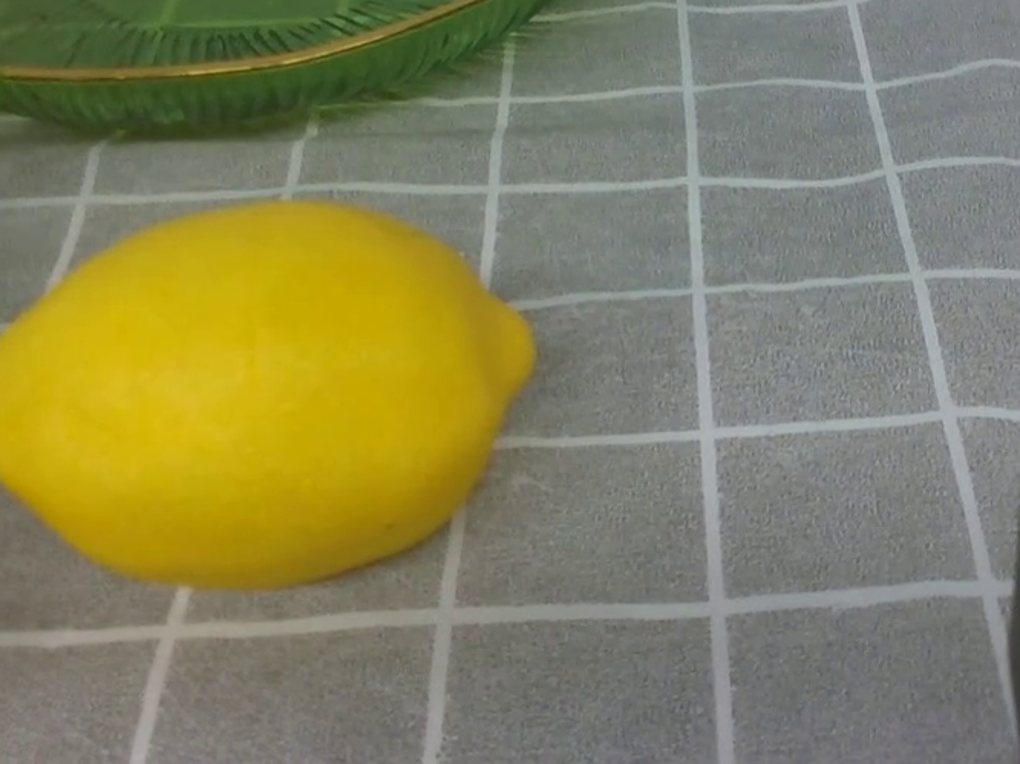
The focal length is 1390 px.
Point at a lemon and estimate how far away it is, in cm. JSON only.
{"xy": [247, 391], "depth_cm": 21.6}
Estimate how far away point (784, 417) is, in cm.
27.4
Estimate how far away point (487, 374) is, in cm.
23.5
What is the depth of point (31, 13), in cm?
38.8
